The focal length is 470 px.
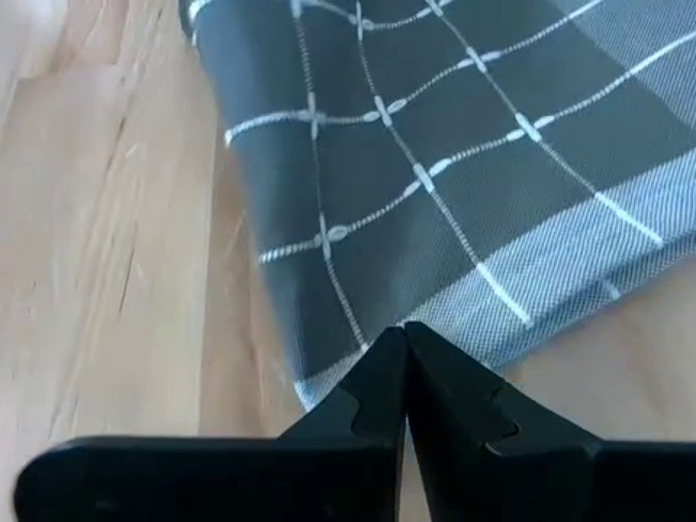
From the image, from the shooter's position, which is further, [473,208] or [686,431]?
[473,208]

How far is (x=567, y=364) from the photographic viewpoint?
12.7 centimetres

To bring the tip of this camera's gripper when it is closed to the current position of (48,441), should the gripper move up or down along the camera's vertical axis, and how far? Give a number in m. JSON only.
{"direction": "down", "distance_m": 0.031}

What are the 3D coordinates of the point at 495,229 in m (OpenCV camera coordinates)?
(0.047, -0.010, 0.147)

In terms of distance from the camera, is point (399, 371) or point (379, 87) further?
point (379, 87)

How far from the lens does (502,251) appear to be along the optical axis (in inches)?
5.63

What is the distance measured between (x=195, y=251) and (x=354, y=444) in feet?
0.423

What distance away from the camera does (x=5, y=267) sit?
16.0 centimetres

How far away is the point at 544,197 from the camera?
150 mm

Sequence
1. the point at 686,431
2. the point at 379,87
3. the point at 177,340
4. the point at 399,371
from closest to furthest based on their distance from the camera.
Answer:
the point at 399,371 < the point at 686,431 < the point at 177,340 < the point at 379,87

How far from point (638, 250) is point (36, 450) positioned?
184 mm

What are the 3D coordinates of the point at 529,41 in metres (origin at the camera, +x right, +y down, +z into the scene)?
(0.070, -0.084, 0.177)

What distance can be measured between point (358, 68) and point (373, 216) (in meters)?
0.062

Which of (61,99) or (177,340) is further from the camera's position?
(61,99)

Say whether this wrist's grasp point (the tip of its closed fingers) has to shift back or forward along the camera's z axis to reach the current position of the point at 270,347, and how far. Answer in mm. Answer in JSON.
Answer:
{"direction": "forward", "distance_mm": 27}

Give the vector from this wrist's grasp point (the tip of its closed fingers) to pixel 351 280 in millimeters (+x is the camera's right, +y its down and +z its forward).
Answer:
(-13, -14, 36)

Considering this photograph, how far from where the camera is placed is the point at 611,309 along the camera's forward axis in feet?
0.440

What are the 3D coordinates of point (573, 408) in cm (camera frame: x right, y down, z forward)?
(5.9, 3.9, 12.1)

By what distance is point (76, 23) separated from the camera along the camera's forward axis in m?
0.209

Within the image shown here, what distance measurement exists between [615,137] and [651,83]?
0.028 m

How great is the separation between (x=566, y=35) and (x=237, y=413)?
0.178 metres

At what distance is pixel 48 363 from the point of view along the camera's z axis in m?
0.143

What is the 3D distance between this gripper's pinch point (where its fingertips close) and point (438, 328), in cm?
2.7

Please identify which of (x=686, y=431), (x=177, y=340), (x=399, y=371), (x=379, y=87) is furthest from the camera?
(x=379, y=87)

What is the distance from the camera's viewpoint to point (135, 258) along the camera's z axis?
0.155 meters

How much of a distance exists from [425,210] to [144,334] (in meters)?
0.096

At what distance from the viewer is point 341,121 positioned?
0.553 ft
